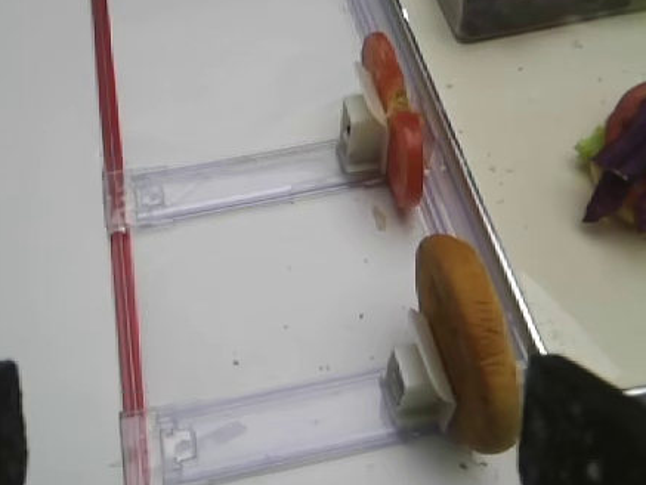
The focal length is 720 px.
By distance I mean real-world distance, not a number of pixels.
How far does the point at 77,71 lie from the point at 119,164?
3.22 inches

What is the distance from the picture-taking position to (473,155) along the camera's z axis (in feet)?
1.340

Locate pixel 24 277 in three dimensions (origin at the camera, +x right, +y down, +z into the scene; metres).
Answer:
(-0.156, 0.018, 0.369)

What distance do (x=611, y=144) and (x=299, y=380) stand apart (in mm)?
191

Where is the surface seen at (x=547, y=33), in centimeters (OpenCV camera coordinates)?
(13.6, -12.8, 45.7)

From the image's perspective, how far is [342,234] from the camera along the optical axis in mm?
384

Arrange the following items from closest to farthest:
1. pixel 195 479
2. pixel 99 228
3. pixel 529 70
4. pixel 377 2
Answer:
pixel 195 479 < pixel 99 228 < pixel 529 70 < pixel 377 2

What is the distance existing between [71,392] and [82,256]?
0.075 meters

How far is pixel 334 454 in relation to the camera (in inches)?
12.72

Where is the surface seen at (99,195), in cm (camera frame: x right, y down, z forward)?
(-12.4, -2.6, 39.5)

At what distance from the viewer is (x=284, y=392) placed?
1.108 feet

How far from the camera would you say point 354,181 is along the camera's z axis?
40.1 cm

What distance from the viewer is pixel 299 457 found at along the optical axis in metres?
0.322

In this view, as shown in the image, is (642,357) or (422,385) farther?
(642,357)

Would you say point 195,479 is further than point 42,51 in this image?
No

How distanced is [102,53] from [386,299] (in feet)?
0.797

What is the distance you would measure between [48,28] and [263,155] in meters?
0.180

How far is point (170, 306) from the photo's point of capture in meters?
0.360

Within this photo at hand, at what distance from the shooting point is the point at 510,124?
419 millimetres

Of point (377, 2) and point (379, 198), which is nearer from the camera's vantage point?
point (379, 198)

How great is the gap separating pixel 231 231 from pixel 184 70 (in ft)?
0.407

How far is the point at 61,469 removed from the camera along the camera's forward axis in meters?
0.318

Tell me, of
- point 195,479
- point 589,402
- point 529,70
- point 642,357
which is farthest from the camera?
point 529,70
